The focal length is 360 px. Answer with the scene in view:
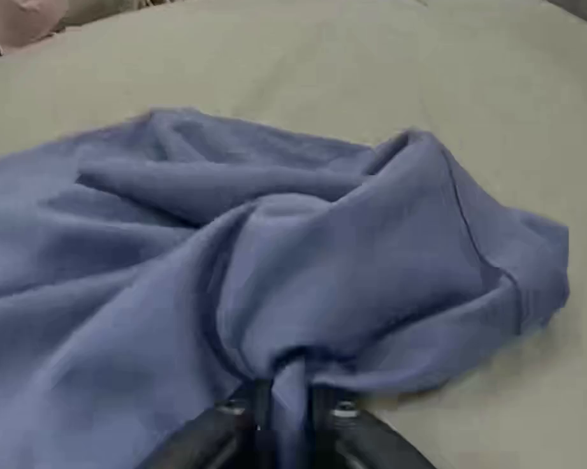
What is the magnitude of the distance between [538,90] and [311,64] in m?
0.22

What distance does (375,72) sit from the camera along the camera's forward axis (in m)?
0.29

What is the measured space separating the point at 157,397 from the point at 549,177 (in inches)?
9.25

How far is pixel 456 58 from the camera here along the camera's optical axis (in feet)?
1.04

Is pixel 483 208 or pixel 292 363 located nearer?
pixel 292 363

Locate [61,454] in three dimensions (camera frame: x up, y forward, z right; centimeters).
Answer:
(-7.8, 9.5, -8.1)

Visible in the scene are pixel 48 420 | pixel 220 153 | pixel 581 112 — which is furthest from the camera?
pixel 581 112

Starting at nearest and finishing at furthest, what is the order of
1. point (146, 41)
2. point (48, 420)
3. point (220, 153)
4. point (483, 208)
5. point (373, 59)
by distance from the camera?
point (48, 420) < point (483, 208) < point (220, 153) < point (373, 59) < point (146, 41)

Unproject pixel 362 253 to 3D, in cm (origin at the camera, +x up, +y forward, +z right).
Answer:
(-0.6, 11.6, 2.2)

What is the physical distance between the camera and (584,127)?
22.4 cm

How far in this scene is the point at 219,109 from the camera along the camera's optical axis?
26.5cm

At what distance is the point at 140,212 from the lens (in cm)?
15.7

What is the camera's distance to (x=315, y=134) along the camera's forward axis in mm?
229

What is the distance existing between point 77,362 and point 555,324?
0.18m

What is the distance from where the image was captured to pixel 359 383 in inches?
4.22

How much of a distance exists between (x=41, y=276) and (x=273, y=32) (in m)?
0.39

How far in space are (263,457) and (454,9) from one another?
64.0 cm

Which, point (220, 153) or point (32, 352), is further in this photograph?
point (220, 153)

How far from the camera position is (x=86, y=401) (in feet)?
0.34

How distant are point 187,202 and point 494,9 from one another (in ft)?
2.18

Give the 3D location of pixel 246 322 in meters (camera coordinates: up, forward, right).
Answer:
(-0.028, 0.112, -0.015)

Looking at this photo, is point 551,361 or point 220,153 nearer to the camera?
point 551,361

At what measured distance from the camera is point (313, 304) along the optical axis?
11.0 cm
